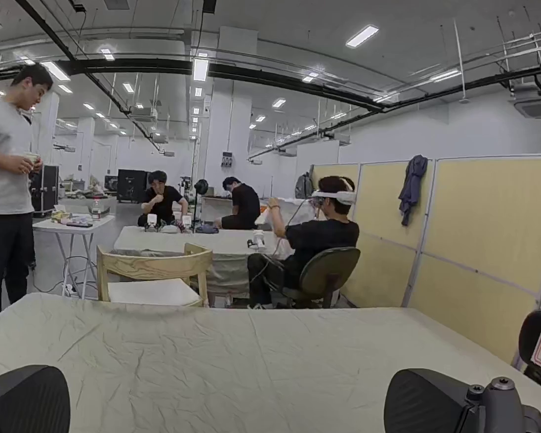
farther from camera: pixel x=245, y=240 than pixel x=104, y=213? (Y/N)

Y.

How far away from the viewer does pixel x=310, y=3 sit? I need it in metres. Round it. Number only.

5.0

Next: depth of pixel x=308, y=112 minus depth of pixel x=50, y=223. I need it in metres. Round it. Number only.

7.2

